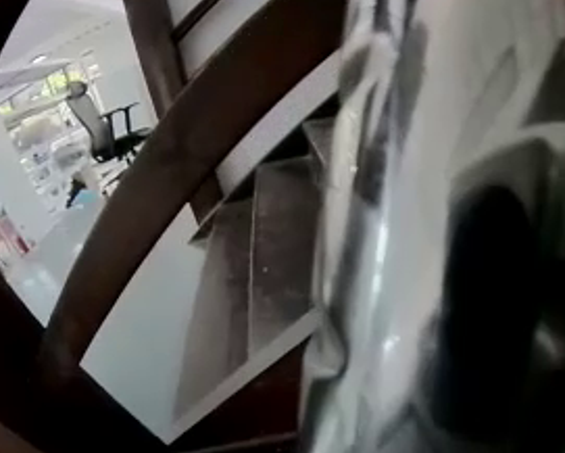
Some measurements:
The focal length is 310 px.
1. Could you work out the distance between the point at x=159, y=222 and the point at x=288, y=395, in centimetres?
Roughly 40.2cm in a straight line.
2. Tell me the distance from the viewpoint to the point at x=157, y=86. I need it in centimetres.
Approximately 138.6cm.
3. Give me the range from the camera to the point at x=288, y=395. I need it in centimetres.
It's 49.8cm away.
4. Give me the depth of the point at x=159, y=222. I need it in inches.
The depth is 9.6in.
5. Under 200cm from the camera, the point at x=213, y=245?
Yes
